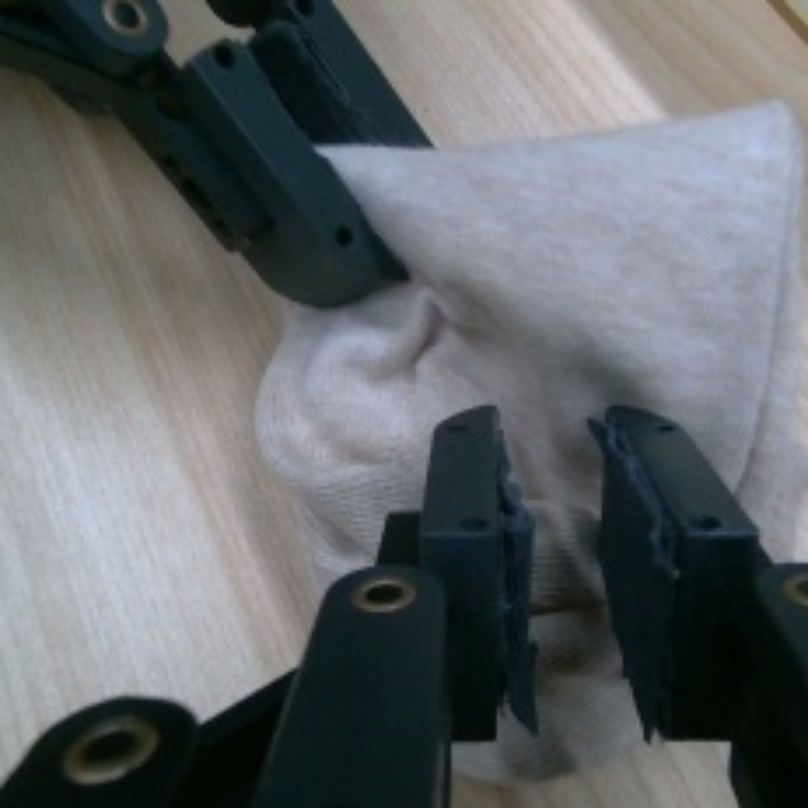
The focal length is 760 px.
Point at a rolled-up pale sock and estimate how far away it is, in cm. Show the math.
Location: (596, 250)
Edge pixels: (523, 145), (544, 775)
Size in the image = √((544 - 523)² + (775 - 145)²) = 630 px
Physical size ≈ 7.5 cm
Depth = focal length · physical size / size in the image = 760 · 7.5 / 630 = 9.0 cm
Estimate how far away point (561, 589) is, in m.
0.09
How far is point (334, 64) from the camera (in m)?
0.11
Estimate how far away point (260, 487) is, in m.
0.12
